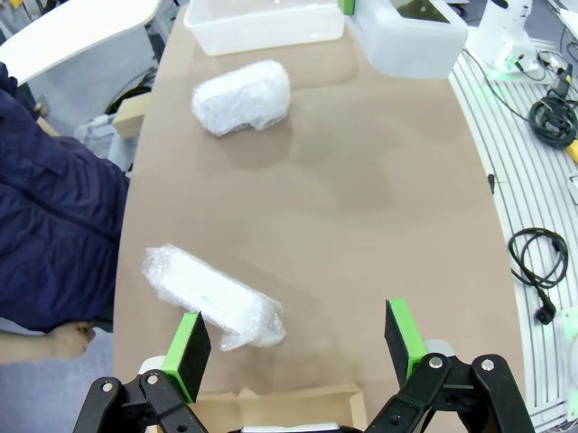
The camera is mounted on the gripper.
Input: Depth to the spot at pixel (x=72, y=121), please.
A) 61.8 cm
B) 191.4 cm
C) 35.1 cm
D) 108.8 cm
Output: B)
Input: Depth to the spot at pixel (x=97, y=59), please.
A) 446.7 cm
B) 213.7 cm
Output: B)
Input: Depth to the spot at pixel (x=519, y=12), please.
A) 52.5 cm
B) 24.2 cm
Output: A)
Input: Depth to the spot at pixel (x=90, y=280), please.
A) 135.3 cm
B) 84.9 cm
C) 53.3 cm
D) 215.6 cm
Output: C)
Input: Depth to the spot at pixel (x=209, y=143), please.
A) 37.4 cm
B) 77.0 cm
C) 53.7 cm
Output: C)
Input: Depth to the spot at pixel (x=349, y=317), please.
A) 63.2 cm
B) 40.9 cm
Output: B)
